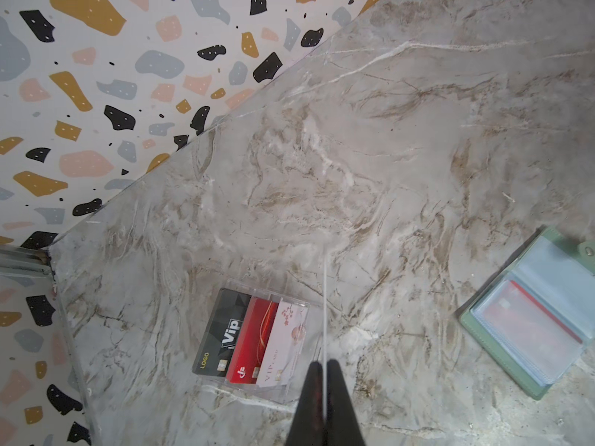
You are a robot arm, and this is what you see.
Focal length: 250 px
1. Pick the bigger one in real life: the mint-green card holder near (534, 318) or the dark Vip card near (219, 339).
the mint-green card holder
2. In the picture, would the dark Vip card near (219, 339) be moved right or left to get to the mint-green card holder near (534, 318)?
right
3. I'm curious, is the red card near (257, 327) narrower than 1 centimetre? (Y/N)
N
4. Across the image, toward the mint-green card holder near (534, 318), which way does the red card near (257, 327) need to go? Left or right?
right
